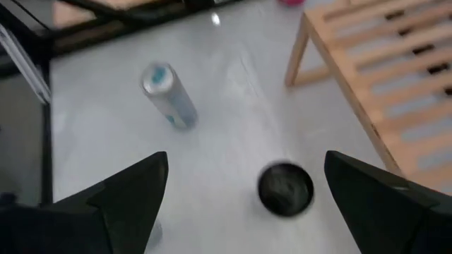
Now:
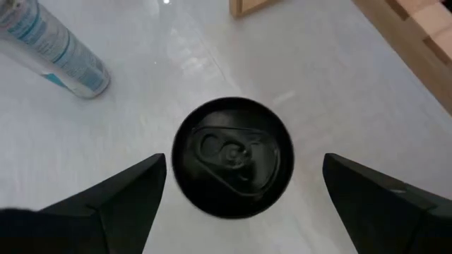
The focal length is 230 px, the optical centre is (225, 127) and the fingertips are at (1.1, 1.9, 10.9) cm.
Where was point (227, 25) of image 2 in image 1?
[281, 91]
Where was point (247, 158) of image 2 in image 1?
[292, 192]
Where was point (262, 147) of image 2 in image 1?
[299, 187]
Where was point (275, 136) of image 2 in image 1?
[306, 183]
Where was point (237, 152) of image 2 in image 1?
[287, 188]
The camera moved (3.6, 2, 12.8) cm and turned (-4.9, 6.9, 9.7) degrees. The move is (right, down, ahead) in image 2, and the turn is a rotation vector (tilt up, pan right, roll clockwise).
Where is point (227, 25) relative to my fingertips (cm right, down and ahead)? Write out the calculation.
Same point in image 1: (281, 91)
Lens distortion: small
Corrected for the turn = (281, 91) rotated by (4.9, -6.9, -9.7) degrees = (245, 65)
Parallax in y = 65 - 25 = 40 px
Pixels from centre = 65 - 127 = -62 px
Depth = (focal length * move down - pixels from centre * move ahead) / parallax = (230 * 2 - (-62) * 12.8) / 40 = (460 - (-793.6)) / 40 = 1253.6 / 40 = 31.3 cm
Right of the camera = (x - centre x) * depth / focal length = (227 - 225) * 31.3 / 230 = 0.3 cm
Down from the camera = (y - centre y) * depth / focal length = (25 - 127) * 31.3 / 230 = -13.9 cm
Offset = (right, down, depth) - fingertips = (0.3, -13.9, 31.3) - (1.1, 1.9, 10.9) = (-0.8, -15.8, 20.4) cm
Between the fingers? no
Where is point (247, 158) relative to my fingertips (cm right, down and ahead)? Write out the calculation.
Same point in image 1: (292, 192)
Lens distortion: small
Corrected for the turn = (292, 192) rotated by (4.9, -6.9, -9.7) degrees = (270, 160)
Parallax in x = 270 - 247 = 23 px
Pixels from centre = 270 - 225 = 45 px
Depth = (focal length * move right - pixels from centre * move ahead) / parallax = (230 * 3.6 - 45 * 12.8) / 23 = (828 - 576) / 23 = 252 / 23 = 11.0 cm
Right of the camera = (x - centre x) * depth / focal length = (247 - 225) * 11.0 / 230 = 1.1 cm
Down from the camera = (y - centre y) * depth / focal length = (158 - 127) * 11.0 / 230 = 1.5 cm
Offset = (right, down, depth) - fingertips = (1.1, 1.5, 11.0) - (1.1, 1.9, 10.9) = (0.0, -0.4, 0.1) cm
Between the fingers? yes
